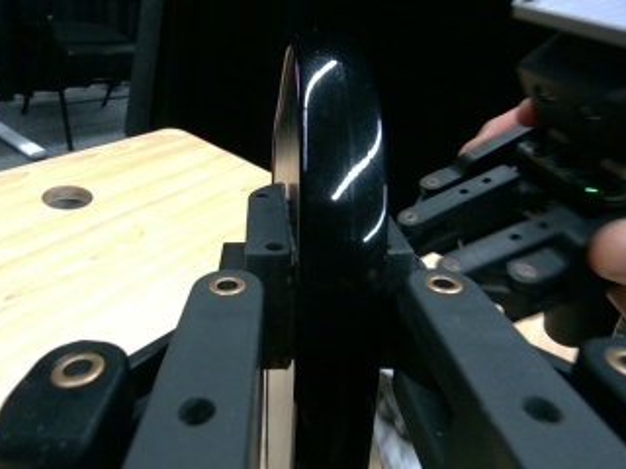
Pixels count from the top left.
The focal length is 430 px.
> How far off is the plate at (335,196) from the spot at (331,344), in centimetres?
It's about 2.8 centimetres.
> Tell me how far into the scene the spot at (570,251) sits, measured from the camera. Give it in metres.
Looks like 0.137 metres.
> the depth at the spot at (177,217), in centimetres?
Depth: 45.5 centimetres.
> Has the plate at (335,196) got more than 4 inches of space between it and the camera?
No
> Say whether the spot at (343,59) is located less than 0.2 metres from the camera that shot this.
Yes
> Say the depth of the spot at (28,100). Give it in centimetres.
196.4 centimetres or so.
